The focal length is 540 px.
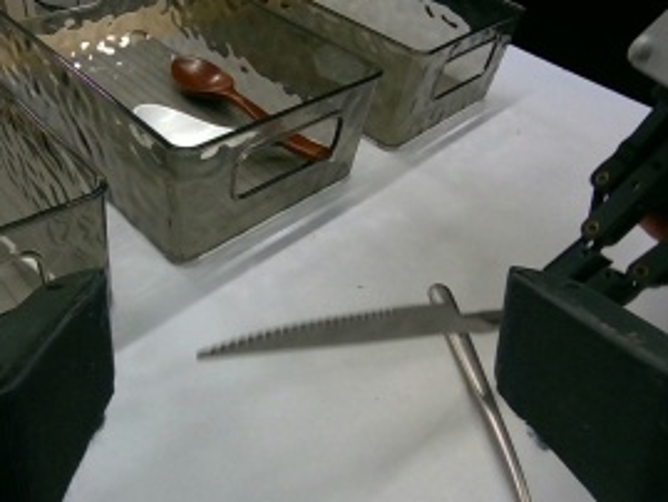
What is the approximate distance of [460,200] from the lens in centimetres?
38.4

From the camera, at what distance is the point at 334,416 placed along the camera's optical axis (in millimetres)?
245

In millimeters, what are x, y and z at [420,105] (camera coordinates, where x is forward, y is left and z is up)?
(401, -61, 104)

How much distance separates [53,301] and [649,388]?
84 millimetres

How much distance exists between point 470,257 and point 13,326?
0.987ft

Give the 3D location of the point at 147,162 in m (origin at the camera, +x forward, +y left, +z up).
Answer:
(0.254, 0.091, 0.043)

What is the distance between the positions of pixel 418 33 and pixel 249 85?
0.629ft

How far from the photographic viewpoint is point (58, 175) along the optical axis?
240 mm

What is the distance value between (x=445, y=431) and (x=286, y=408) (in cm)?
7.4

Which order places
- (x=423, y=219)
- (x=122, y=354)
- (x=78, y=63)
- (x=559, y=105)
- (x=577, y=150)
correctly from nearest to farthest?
(x=122, y=354)
(x=423, y=219)
(x=78, y=63)
(x=577, y=150)
(x=559, y=105)

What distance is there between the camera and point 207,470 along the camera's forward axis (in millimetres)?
214

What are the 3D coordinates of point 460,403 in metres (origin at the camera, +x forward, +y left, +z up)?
(0.266, -0.059, -0.073)

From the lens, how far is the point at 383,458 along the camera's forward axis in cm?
23.6

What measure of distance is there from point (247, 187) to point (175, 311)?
107 mm

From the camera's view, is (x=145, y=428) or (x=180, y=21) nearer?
(x=145, y=428)

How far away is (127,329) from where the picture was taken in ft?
0.826

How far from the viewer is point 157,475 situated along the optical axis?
207 millimetres

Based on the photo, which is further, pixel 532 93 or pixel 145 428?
pixel 532 93

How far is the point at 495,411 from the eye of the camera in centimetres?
26.5

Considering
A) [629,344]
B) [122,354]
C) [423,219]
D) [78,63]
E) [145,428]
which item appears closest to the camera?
[629,344]

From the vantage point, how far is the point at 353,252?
12.80 inches

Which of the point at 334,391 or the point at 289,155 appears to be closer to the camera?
the point at 334,391

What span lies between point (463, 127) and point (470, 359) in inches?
9.16
